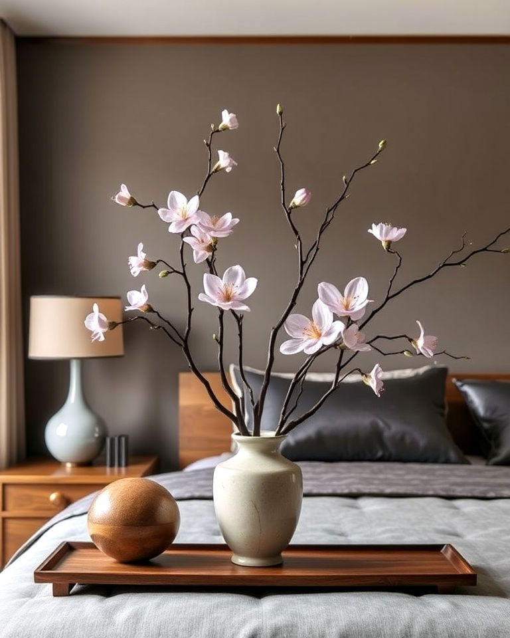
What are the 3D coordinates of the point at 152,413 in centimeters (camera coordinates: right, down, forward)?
(-49, 45, 385)

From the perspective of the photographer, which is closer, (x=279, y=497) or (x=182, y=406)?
(x=279, y=497)

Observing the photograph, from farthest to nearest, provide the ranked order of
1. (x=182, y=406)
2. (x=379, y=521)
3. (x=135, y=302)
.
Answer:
(x=182, y=406) > (x=379, y=521) > (x=135, y=302)

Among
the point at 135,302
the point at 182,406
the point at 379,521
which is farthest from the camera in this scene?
the point at 182,406

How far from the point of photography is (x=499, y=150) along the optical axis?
12.6ft

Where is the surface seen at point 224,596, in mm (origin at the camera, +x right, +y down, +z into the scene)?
(-55, 505, 1459)

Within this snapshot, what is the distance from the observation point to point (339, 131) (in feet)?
12.6

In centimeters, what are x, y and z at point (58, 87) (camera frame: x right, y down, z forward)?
(-94, -111, 385)

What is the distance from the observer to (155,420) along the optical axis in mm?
3852

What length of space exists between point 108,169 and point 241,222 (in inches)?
27.1

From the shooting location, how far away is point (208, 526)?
6.81 feet

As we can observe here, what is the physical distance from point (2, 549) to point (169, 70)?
2305mm

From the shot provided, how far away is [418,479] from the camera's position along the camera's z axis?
265 centimetres

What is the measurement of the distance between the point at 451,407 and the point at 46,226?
2099mm

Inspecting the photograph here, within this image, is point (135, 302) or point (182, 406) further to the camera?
point (182, 406)

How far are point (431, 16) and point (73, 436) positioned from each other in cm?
243

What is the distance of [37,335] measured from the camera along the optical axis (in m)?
3.43

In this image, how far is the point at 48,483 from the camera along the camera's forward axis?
3.31 metres

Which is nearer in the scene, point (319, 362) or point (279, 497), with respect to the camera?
point (279, 497)

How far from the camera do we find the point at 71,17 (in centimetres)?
361

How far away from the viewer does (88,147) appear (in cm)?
385

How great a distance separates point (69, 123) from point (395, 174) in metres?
1.58

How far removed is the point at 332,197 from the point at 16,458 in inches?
75.3
